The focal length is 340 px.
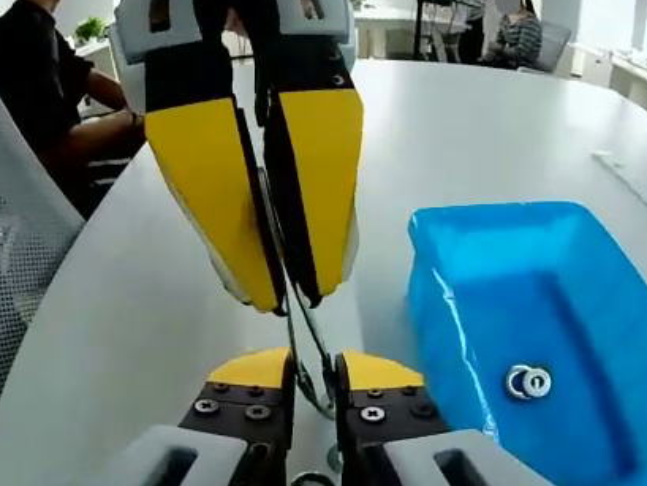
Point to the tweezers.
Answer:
[321,358]

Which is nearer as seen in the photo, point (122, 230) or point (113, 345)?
point (113, 345)

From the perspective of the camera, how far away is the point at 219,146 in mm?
64

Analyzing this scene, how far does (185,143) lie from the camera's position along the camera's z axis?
62 millimetres

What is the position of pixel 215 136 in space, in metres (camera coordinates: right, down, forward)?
(-0.022, -0.021, 0.064)

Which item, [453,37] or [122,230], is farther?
[453,37]

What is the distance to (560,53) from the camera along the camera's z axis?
1.499m

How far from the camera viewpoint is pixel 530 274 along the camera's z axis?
185 millimetres

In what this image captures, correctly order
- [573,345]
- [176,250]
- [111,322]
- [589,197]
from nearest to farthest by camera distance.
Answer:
1. [573,345]
2. [111,322]
3. [176,250]
4. [589,197]

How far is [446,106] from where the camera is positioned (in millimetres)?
420

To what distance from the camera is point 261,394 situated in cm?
8.2

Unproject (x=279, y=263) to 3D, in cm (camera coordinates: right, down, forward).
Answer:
(-0.9, 0.4, 6.8)

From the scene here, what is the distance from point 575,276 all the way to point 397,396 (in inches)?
6.25

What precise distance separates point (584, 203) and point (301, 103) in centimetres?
30.9

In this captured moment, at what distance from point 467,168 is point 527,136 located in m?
0.148

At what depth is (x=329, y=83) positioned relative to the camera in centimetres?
7.6

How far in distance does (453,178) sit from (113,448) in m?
0.313

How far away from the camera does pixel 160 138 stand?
61 millimetres

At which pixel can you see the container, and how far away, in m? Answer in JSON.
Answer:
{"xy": [601, 274], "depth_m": 0.142}
